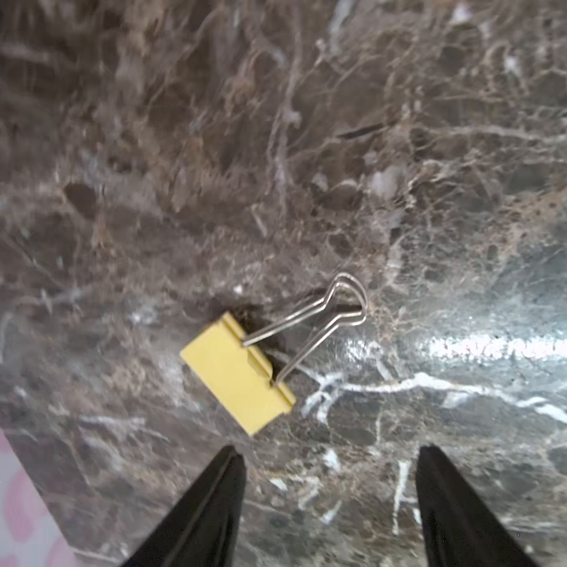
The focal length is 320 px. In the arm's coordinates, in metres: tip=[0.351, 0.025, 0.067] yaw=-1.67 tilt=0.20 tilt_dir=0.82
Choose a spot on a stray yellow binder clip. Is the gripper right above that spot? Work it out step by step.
Stray yellow binder clip: at (222, 355)
Where the gripper would land: (349, 356)
Gap right in the image: about -0.058 m
Gap up in the image: about 0.002 m
Image right, in the arm's axes = (cos(yaw), sin(yaw)) = (cos(-1.67), sin(-1.67)) = (-0.099, -0.995)
Image up, in the arm's axes = (-sin(yaw), cos(yaw)) = (0.995, -0.099)
Move = gap right * image right + gap up * image up = -0.058 * (-0.099, -0.995) + 0.002 * (0.995, -0.099) = (0.008, 0.058) m
New position = tip + move = (0.351, 0.025) + (0.008, 0.058) = (0.359, 0.083) m
Length of the move = sqrt(0.008^2 + 0.058^2) = 0.059 m
Lined up (within 0.02 m)? 0.059 >= 0.02, so no
